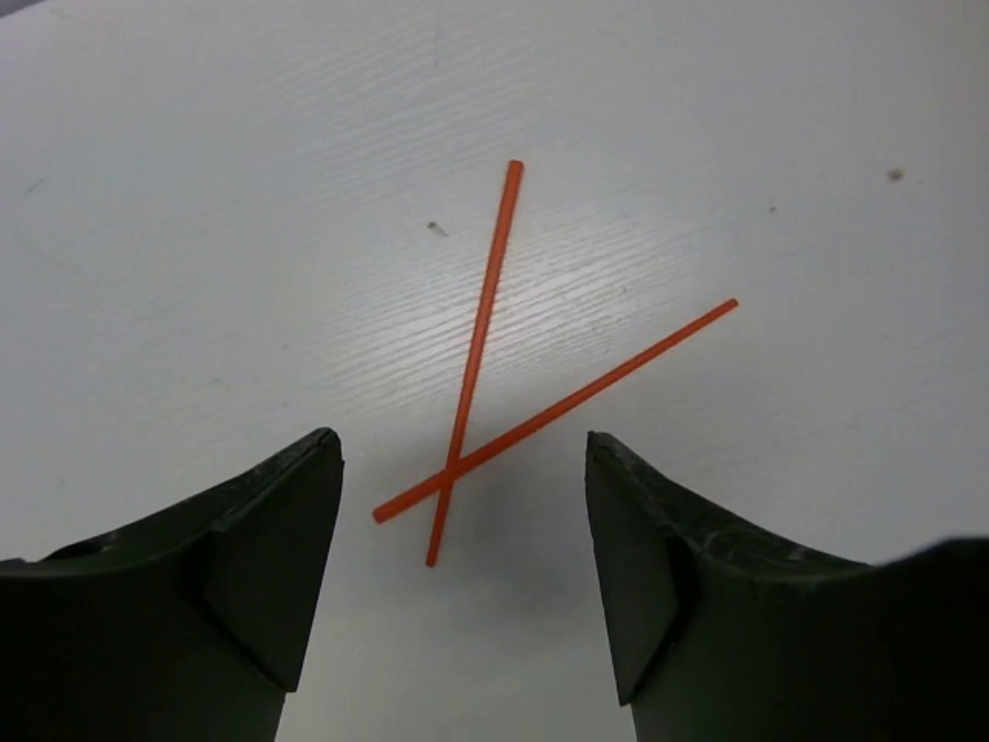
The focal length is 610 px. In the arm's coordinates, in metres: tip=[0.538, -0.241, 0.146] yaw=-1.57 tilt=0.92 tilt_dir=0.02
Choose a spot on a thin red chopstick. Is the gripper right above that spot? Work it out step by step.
Thin red chopstick: at (396, 506)
Where the gripper would land: (481, 424)
Offset right in the picture ≈ -0.040 m
Offset up in the picture ≈ -0.038 m
Picture right, in the arm's axes = (cos(yaw), sin(yaw)) = (cos(-1.57), sin(-1.57)) = (0.001, -1.000)
Picture up, in the arm's axes = (-sin(yaw), cos(yaw)) = (1.000, 0.001)
Move = offset right × picture right + offset up × picture up = -0.040 × (0.001, -1.000) + (-0.038) × (1.000, 0.001) = (-0.038, 0.040) m
Goal = tip + move = (0.538, -0.241) + (-0.038, 0.040) = (0.500, -0.201) m
Distance to move = √((-0.038)² + 0.040²) = 0.055 m
Lined up (within 0.02 m)? 0.055 ≥ 0.02, so no
